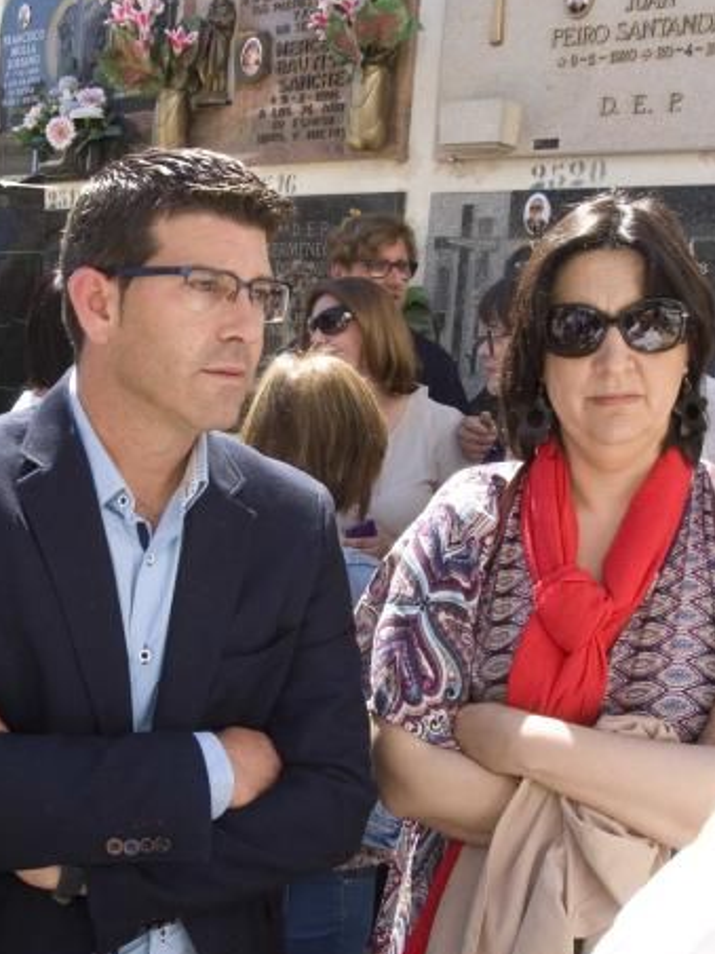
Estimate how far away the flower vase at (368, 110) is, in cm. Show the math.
Edge pixels: (379, 55), (366, 154)
True size ≈ 42.8 cm
Size in the image = √((379 − 366)² + (154 − 55)²) = 100 px
Focal length ≈ 1290 px
Distance from the camera = focal length × true size / size in the image = 1290 × 42.8 / 100 = 552.1 cm
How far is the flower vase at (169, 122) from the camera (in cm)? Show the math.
Edge pixels: (173, 88), (169, 148)
True size ≈ 29.1 cm
Size in the image = √((173 − 169)² + (148 − 88)²) = 60 px
Distance from the camera = focal length × true size / size in the image = 1290 × 29.1 / 60 = 625.6 cm
